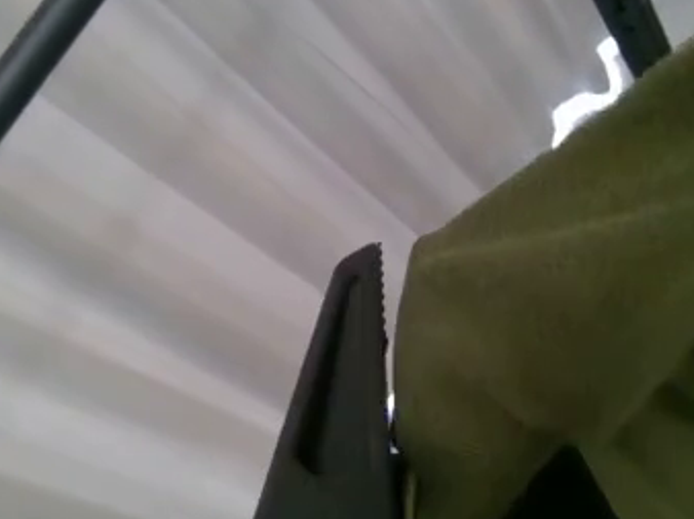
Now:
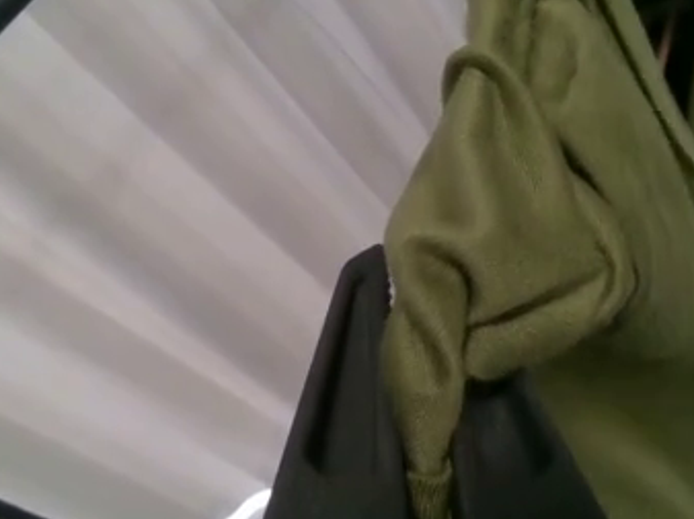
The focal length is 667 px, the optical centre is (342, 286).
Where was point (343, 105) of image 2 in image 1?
[348, 123]
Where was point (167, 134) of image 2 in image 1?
[176, 180]
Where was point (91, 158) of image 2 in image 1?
[103, 217]
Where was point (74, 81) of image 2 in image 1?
[77, 141]
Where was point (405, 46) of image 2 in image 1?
[402, 53]
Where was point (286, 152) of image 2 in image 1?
[297, 179]
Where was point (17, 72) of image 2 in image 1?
[18, 142]
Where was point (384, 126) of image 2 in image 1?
[392, 137]
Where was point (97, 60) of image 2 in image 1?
[96, 117]
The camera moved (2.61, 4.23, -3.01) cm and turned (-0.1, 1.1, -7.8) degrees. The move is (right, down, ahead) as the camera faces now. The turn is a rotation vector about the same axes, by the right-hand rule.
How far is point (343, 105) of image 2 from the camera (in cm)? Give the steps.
Same point in image 1: (348, 123)
Lens distortion: small
With the camera's turn undone = (348, 123) rotated by (0.1, -1.1, 7.8) degrees = (357, 123)
Shift in y = 123 − 105 = 18 px
Pixels from centre = 123 − 286 = -163 px
Depth = (focal length × move down − pixels from centre × move ahead) ÷ shift = (667 × 4.23 − (-163) × (-3.01)) ÷ 18 = (2821.41 − 490.63) ÷ 18 = 2330.78 ÷ 18 = 129.5 cm
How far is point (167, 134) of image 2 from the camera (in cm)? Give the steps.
Same point in image 1: (176, 180)
Lens distortion: small
With the camera's turn undone = (176, 180) rotated by (0.1, -1.1, 7.8) degrees = (178, 156)
Shift in y = 156 − 134 = 22 px
Pixels from centre = 156 − 286 = -130 px
Depth = (focal length × move down − pixels from centre × move ahead) ÷ shift = (667 × 4.23 − (-130) × (-3.01)) ÷ 22 = (2821.41 − 391.3) ÷ 22 = 2430.11 ÷ 22 = 110.5 cm
